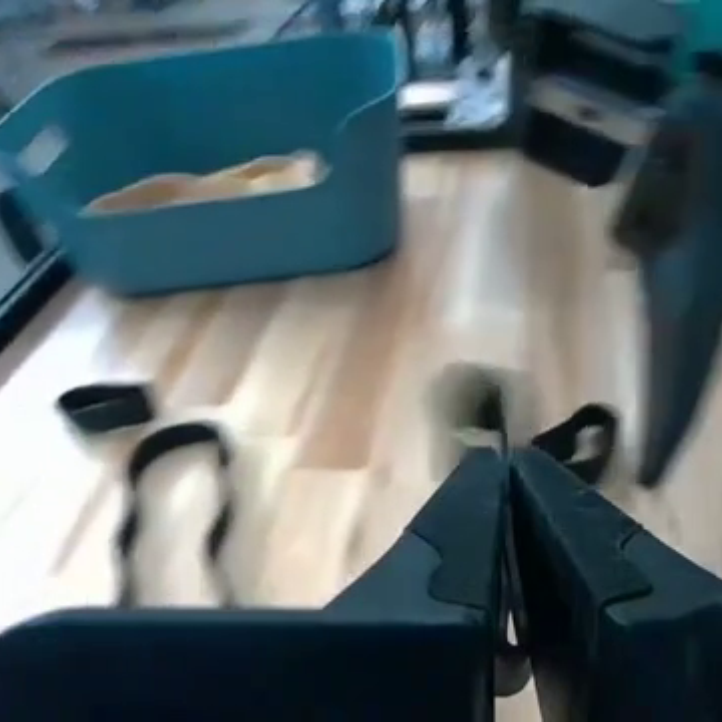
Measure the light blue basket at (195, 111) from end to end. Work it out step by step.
True span: about 24.9 cm
Edges: (17, 194), (399, 144)
Apparent span = sqrt((399 - 17)^2 + (194 - 144)^2) = 385 px
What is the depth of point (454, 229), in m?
0.503
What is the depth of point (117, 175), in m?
0.541
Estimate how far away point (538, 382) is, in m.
0.369
